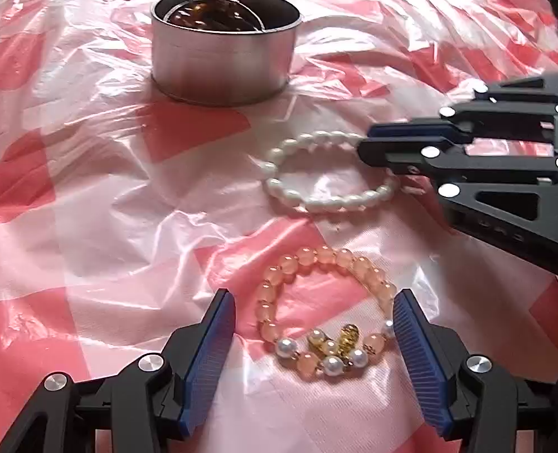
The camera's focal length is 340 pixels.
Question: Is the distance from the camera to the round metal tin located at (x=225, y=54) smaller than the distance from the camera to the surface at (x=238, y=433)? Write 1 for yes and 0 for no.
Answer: 0

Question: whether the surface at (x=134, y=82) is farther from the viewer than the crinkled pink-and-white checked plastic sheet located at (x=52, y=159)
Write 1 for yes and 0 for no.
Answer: 1

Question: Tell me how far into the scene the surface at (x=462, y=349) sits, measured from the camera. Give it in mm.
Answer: 80

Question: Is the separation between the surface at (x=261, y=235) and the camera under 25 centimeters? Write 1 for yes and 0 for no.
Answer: 1

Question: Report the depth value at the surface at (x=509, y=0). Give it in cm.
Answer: 52.6

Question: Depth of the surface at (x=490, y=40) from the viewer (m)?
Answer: 0.341

